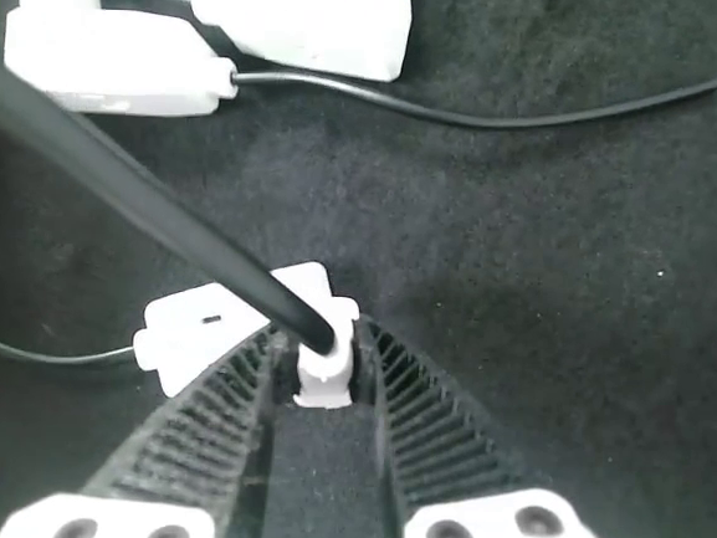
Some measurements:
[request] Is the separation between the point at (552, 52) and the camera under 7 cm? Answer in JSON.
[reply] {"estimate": false}
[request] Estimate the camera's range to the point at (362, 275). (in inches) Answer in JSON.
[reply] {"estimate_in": 6.3}
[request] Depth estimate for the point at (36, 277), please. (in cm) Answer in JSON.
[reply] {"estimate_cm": 17.2}
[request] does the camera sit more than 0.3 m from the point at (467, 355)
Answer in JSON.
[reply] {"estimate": false}
